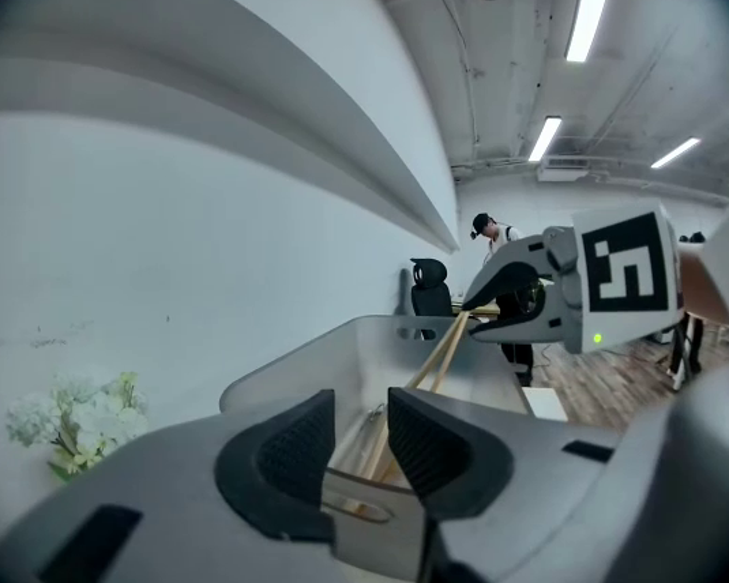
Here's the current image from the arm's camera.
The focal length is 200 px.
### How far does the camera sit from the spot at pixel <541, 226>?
360 cm

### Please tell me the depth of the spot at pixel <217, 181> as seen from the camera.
28 cm

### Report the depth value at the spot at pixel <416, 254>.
150 cm

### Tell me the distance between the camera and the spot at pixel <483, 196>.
410 cm

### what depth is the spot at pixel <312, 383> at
30 cm

